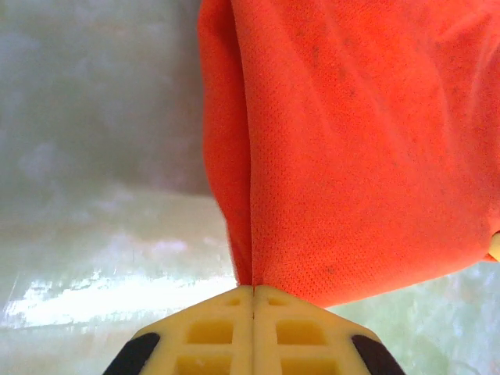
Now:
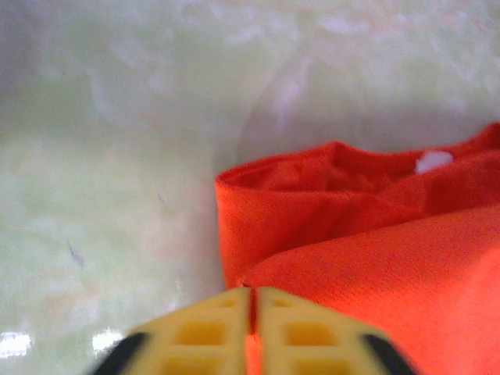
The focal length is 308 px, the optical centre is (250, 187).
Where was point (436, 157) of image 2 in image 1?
out of view
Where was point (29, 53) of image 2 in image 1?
out of view
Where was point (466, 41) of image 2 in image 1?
out of view
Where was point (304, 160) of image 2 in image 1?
out of view
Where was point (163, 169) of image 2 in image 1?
out of view
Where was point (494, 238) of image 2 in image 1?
out of view
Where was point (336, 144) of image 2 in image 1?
out of view
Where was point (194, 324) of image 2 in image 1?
on the gripper
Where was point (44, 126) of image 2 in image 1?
out of view
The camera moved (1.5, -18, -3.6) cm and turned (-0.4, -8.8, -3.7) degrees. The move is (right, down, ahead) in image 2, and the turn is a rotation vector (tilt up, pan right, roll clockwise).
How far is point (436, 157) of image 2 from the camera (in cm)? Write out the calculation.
Match in image 1: out of view, so can't triangulate
Depth ≈ 19.0 cm
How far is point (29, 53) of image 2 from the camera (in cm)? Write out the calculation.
Match in image 1: out of view, so can't triangulate
Depth ≈ 11.8 cm
